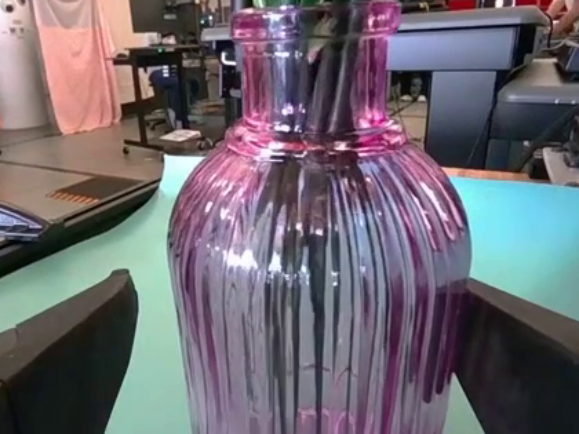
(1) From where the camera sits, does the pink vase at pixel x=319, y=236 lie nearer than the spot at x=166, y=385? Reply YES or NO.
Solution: YES
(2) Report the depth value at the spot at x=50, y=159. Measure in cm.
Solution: 382.8 centimetres
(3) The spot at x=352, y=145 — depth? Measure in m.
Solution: 0.085 metres
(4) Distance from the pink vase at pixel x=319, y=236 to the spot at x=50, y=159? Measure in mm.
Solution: 4363 millimetres
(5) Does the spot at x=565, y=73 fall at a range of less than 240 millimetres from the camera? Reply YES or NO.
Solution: NO
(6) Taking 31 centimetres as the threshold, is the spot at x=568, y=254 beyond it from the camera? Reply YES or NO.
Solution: NO
